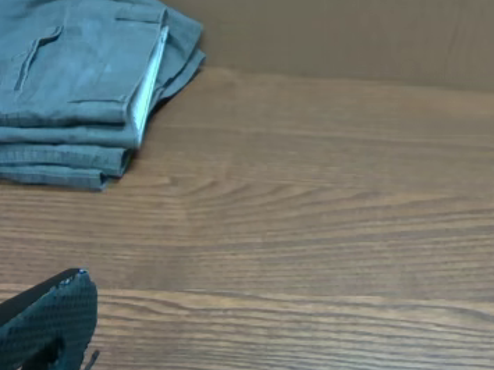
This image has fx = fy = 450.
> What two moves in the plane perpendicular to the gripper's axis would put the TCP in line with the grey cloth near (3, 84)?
26.3 cm to the left, 5.5 cm down.
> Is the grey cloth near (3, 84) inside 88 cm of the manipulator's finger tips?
Yes.
